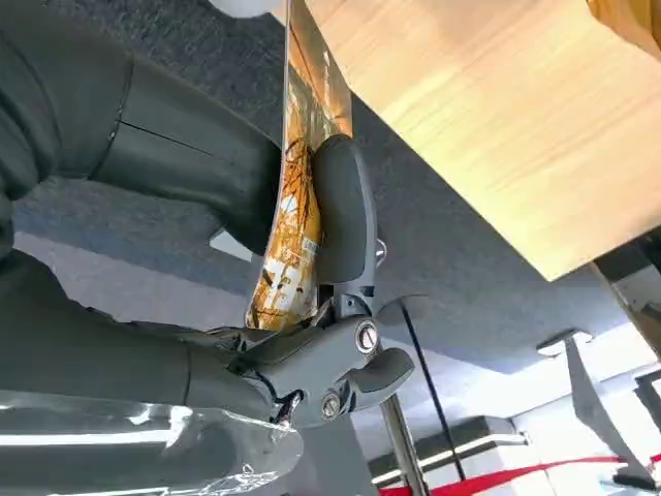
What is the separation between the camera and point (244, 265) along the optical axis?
65.73 inches

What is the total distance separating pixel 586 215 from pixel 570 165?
0.299 feet

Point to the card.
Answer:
(295, 196)

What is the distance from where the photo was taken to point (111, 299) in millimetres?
1638

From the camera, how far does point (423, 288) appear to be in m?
2.18

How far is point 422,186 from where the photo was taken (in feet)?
5.04

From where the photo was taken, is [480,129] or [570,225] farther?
[570,225]

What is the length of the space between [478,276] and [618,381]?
417.8 cm

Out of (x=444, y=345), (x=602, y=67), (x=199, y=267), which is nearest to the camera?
(x=602, y=67)

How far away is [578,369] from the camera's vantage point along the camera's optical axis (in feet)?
10.46

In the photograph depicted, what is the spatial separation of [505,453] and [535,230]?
5391mm

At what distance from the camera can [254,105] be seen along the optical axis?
44.74 inches

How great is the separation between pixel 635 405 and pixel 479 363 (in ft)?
9.56

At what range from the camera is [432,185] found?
154.9 cm

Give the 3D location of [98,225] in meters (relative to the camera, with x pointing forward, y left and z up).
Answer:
(1.320, 0.696, 0.066)

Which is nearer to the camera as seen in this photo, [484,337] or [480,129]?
[480,129]

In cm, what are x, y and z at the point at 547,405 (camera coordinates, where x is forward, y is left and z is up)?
(537.1, -260.8, -189.6)

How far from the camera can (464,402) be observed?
174.05 inches
